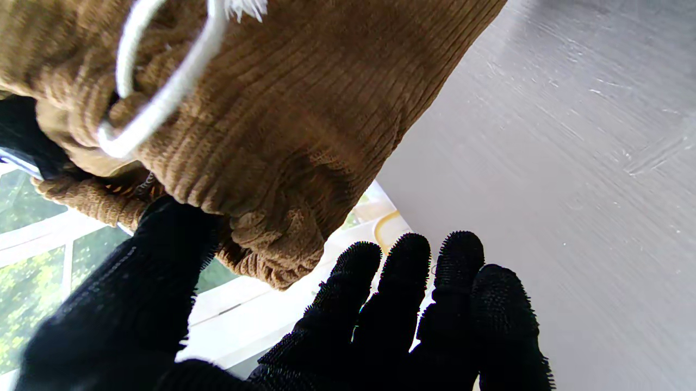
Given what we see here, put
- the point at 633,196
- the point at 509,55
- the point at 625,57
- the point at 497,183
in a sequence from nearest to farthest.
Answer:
the point at 625,57 → the point at 633,196 → the point at 509,55 → the point at 497,183

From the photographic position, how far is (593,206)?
0.203 metres

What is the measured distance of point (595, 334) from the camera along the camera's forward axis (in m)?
0.249

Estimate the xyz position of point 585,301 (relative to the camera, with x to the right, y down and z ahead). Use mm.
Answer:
(204, 78, 245)

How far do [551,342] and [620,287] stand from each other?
131 millimetres

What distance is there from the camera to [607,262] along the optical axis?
21.0 cm

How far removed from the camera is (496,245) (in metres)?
0.325

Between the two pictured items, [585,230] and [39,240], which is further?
[39,240]

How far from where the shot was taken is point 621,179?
7.06 inches

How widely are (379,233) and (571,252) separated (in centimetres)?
32.6

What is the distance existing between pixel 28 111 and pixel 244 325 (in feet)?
1.439

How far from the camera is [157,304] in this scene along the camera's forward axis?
0.199 feet

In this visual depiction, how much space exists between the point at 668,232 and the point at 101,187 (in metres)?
0.298

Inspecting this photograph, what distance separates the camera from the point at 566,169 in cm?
21.0

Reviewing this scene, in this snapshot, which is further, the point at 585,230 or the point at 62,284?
the point at 62,284

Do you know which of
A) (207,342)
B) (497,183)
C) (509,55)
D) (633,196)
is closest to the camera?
(633,196)

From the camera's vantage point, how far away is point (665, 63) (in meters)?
0.139

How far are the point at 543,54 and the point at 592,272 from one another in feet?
0.543

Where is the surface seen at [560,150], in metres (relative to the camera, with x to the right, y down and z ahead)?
(0.156, -0.041, 0.209)

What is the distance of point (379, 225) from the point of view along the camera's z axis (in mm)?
551

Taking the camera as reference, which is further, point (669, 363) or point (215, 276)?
point (215, 276)

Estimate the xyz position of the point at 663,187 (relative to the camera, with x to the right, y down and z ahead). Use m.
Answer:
(0.179, -0.011, 0.161)

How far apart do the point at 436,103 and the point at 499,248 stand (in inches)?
6.71
